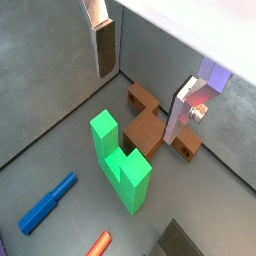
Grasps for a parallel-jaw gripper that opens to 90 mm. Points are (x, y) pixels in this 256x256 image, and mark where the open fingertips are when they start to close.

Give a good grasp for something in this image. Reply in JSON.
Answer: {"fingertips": [[116, 203], [131, 147]]}

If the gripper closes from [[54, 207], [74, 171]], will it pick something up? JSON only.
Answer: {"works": false, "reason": "finger_hits_object"}

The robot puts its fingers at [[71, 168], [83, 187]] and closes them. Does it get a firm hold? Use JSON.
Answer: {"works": false, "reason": "off_balance"}

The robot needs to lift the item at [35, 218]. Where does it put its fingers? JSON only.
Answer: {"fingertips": [[44, 192], [59, 214]]}

